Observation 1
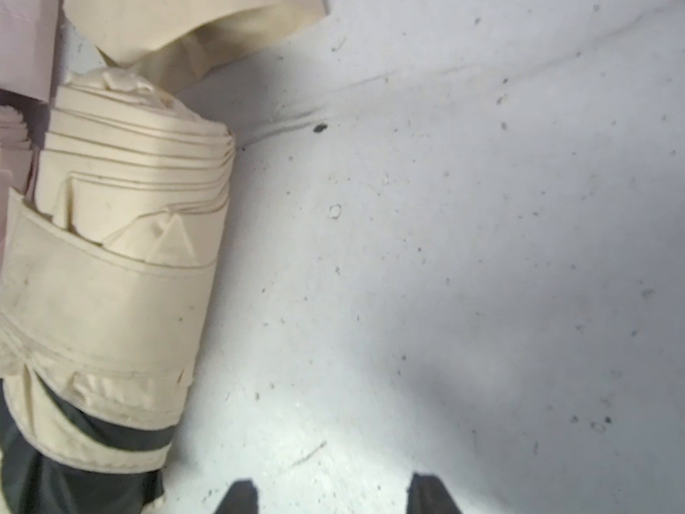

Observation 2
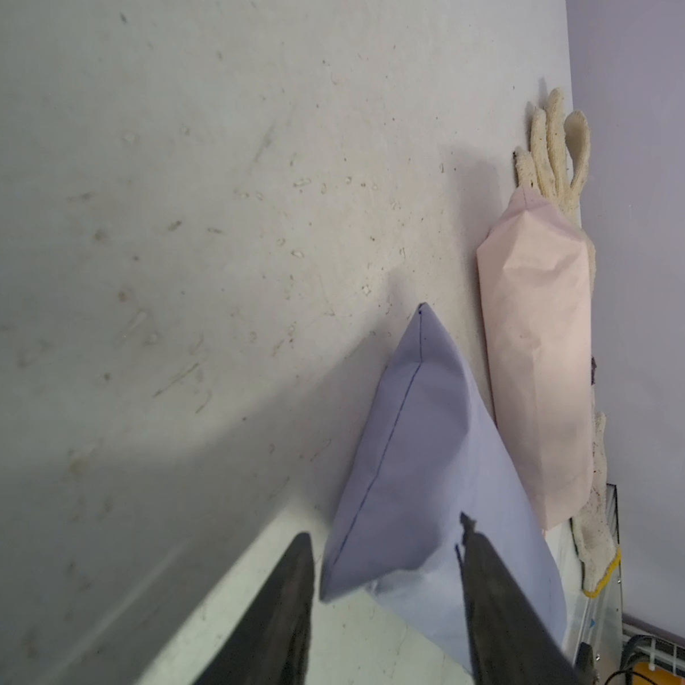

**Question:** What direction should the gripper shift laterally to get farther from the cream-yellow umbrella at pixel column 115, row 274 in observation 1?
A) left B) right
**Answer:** B)

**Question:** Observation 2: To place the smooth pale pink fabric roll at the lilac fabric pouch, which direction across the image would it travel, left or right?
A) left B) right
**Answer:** A)

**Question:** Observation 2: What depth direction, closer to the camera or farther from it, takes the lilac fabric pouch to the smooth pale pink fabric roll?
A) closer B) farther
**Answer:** B)

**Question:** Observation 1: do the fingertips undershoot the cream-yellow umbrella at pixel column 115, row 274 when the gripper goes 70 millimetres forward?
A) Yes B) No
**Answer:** B)

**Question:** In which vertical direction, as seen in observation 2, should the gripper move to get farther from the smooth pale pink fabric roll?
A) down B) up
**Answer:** A)

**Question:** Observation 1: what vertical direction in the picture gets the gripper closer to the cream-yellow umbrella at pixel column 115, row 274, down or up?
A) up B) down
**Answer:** A)

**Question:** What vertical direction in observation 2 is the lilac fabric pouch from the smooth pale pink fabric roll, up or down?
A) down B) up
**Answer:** A)

